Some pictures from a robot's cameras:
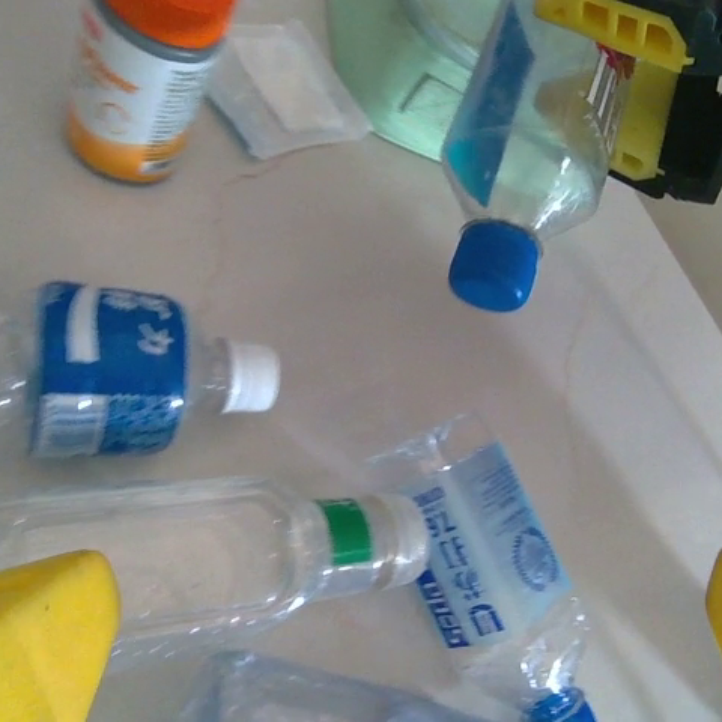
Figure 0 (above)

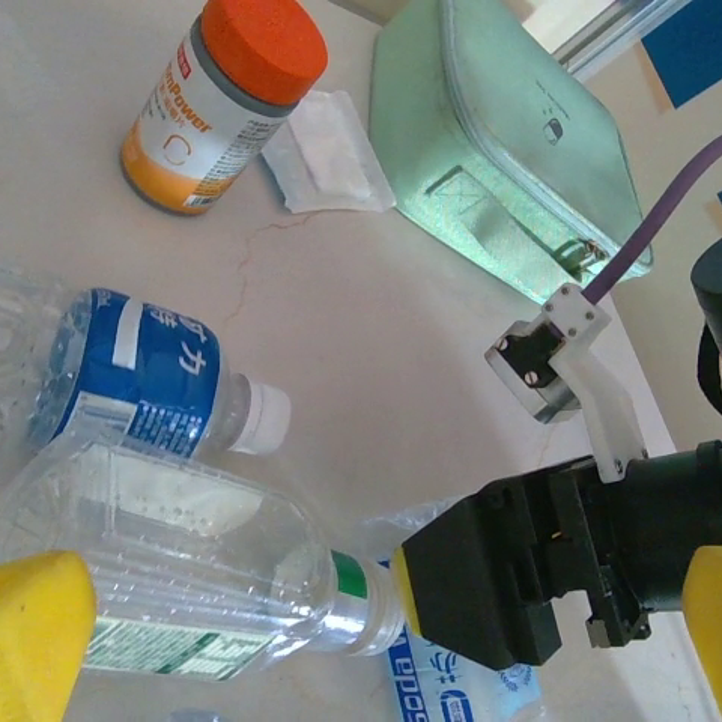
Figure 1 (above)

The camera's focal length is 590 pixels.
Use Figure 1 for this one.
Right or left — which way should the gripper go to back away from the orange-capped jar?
Right

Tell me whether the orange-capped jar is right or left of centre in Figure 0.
Left

